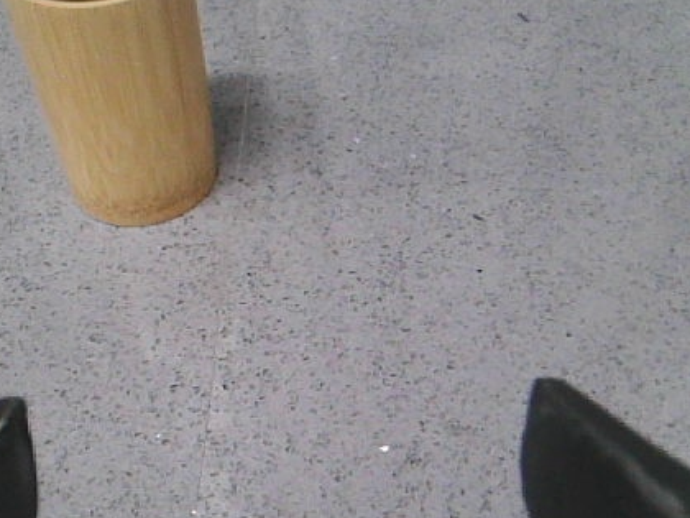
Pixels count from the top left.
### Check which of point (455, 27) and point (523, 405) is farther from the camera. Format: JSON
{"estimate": "point (455, 27)"}

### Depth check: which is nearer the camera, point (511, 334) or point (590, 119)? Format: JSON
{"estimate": "point (511, 334)"}

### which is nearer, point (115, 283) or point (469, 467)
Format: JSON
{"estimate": "point (469, 467)"}

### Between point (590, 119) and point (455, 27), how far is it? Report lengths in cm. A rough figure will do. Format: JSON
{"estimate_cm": 11}

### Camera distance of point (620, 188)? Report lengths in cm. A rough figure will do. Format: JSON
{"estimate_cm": 42}

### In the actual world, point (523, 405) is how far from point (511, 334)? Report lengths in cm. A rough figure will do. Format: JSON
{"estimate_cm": 3}

